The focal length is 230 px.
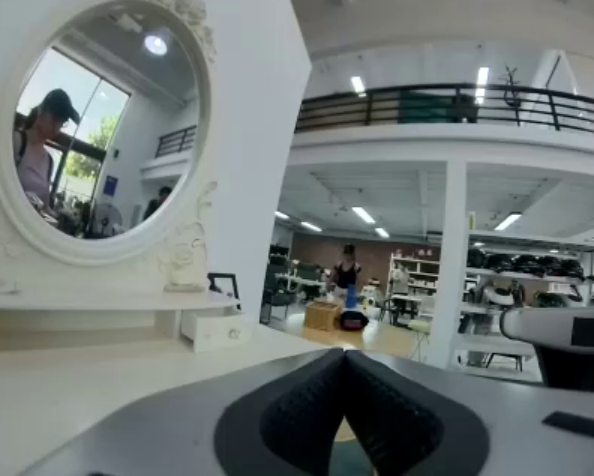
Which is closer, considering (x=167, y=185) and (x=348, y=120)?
(x=167, y=185)

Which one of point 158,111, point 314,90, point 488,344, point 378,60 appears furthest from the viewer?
point 314,90

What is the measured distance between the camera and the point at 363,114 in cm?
306.8

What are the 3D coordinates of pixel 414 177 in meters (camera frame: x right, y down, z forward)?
(1.839, -0.970, 3.204)

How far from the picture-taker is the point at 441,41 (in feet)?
8.594

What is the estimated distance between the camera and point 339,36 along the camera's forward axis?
10.802ft

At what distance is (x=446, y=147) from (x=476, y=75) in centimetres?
211.9

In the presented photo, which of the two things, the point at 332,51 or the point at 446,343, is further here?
the point at 332,51

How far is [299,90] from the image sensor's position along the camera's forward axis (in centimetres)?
104.3

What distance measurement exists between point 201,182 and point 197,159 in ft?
0.208

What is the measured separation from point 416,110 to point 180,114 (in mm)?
3198

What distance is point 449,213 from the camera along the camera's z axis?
2.086 metres

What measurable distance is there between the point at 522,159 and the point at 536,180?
3.718ft

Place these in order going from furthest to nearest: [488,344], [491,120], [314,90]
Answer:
[314,90] → [491,120] → [488,344]

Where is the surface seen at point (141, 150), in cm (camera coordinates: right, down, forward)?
(-39.4, -21.2, 51.1)

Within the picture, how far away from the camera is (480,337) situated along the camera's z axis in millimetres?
2025

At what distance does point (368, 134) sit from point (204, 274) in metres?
2.773

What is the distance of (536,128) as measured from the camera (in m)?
1.567

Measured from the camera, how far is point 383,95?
2980 mm

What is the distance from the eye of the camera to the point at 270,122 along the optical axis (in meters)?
0.902

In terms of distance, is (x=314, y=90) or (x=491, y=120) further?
(x=314, y=90)

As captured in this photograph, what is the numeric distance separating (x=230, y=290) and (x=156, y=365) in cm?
42.2

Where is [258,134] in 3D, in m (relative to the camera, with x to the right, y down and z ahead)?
(-0.158, -0.404, 0.855)
